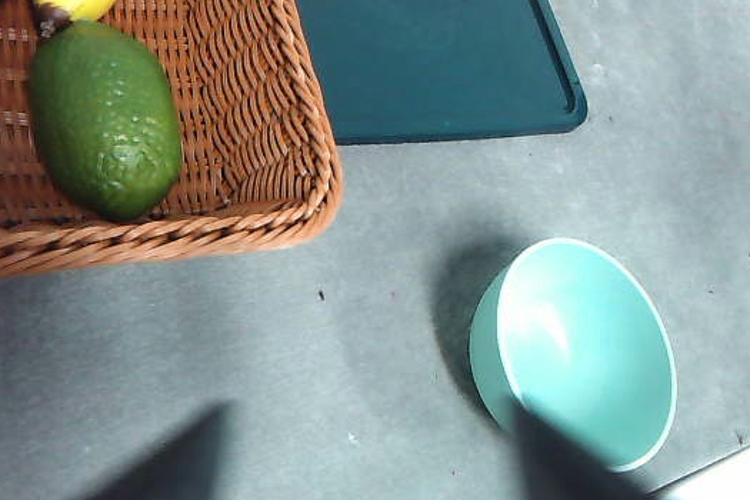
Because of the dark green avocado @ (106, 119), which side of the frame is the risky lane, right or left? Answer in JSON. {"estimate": "left"}
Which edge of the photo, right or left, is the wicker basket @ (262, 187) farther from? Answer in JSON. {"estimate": "right"}
